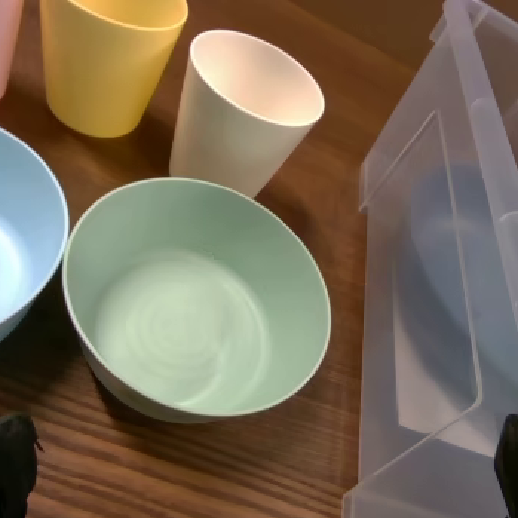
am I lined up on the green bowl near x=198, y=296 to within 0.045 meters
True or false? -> false
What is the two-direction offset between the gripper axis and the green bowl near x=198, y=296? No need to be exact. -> The alignment correction needed for the green bowl near x=198, y=296 in the gripper's own frame is 0.04 meters to the left and 0.05 meters down.
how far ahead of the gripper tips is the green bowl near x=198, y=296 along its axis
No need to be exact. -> The remaining forward travel before the fingers are even with the green bowl near x=198, y=296 is 0.15 meters.
